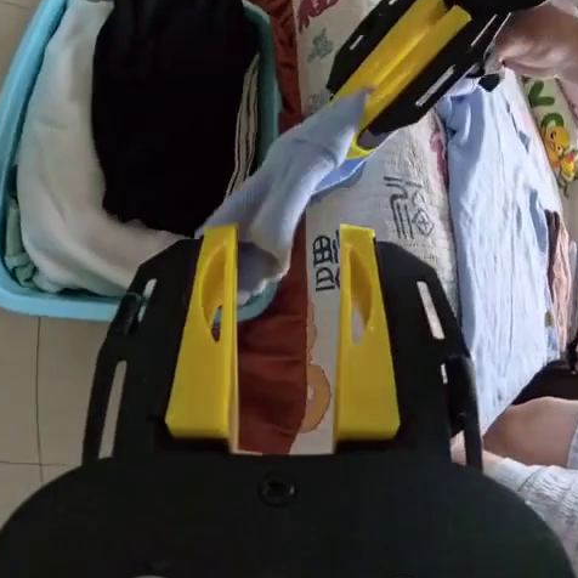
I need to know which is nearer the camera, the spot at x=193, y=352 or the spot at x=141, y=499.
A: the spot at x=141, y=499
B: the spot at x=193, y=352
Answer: A
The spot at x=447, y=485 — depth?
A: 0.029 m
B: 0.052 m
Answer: B
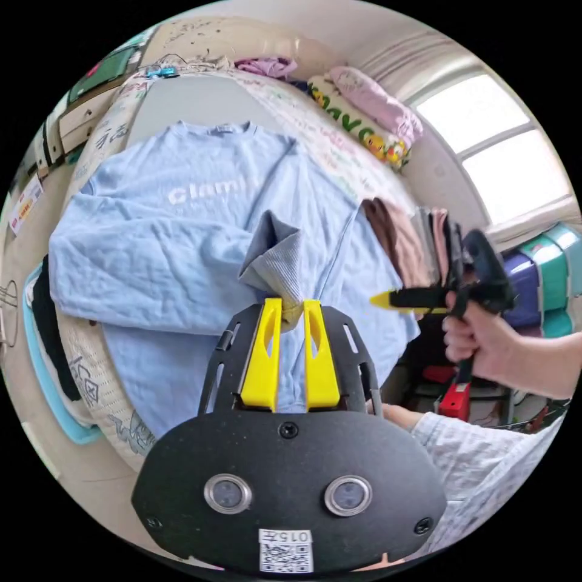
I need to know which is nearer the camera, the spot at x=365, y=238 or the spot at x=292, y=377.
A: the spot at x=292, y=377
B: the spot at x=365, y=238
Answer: A
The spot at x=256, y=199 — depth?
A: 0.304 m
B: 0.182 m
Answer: A
